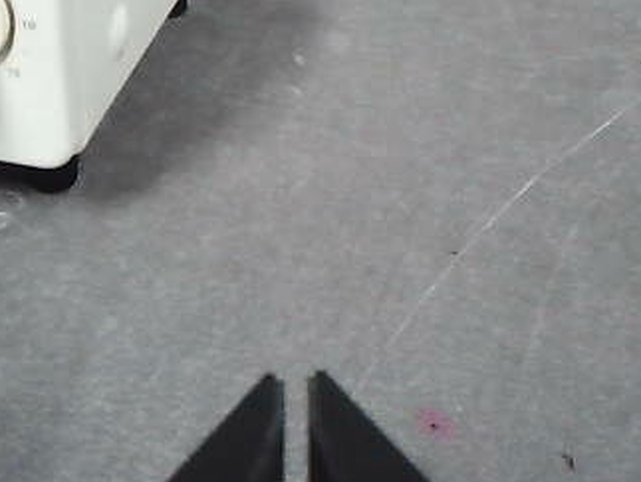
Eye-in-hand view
the surface at [167, 469] camera distance:
24 cm
the surface at [233, 284] camera distance:
29 cm
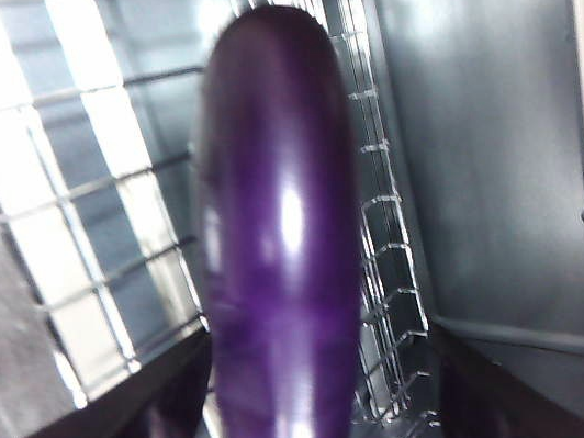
the surface at [299, 433] camera distance:
12 cm
the surface at [489, 226] camera distance:
29 cm
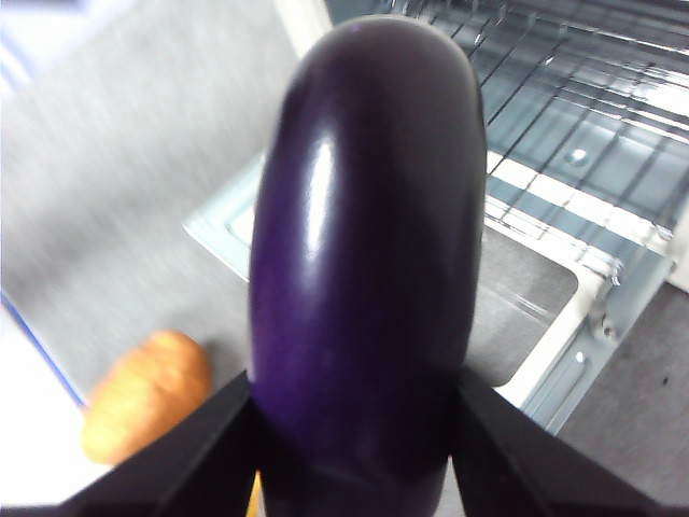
the surface at [425, 409] camera distance:
9 cm
the surface at [265, 497] camera distance:
10 cm
